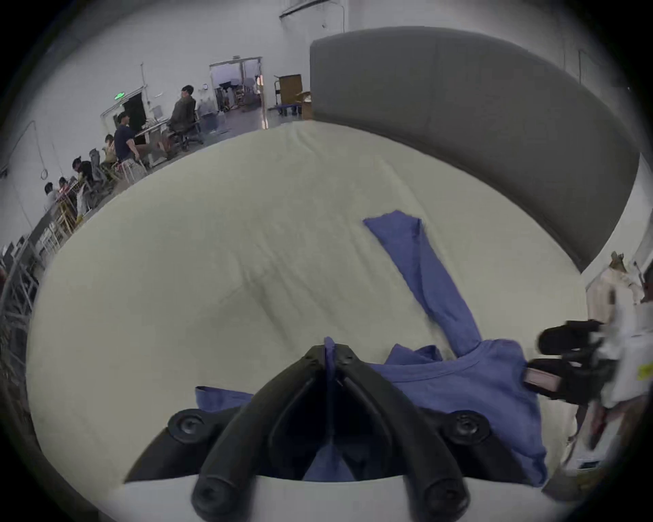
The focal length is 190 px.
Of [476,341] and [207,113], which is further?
[207,113]

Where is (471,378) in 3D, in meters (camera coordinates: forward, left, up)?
(0.110, -0.119, -0.096)

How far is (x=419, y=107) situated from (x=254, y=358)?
81.7 cm

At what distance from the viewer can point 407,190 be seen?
1.272 feet

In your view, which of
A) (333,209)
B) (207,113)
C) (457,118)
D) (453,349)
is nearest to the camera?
(453,349)

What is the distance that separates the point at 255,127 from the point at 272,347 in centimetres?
458.7

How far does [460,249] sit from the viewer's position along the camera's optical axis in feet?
0.899

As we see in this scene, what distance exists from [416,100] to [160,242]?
0.853 meters

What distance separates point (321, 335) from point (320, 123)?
1.037m

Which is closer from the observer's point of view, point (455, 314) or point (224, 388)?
point (224, 388)

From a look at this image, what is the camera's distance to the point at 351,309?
215mm

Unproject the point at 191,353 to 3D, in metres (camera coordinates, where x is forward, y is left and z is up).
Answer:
(0.172, 0.156, -0.107)

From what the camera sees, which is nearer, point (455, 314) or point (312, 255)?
point (455, 314)

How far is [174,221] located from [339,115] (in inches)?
34.67

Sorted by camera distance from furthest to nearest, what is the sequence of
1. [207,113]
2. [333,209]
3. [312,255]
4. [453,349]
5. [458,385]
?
[207,113] > [333,209] > [312,255] > [453,349] > [458,385]

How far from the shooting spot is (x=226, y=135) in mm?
3045

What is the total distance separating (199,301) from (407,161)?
2.033 feet

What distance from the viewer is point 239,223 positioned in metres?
0.314

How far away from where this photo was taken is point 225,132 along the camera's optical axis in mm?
3284

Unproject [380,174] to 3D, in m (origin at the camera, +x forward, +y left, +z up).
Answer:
(0.432, -0.130, 0.212)

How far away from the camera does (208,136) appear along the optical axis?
10.523ft

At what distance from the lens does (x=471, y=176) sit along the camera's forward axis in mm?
479

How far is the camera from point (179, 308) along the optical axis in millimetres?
207
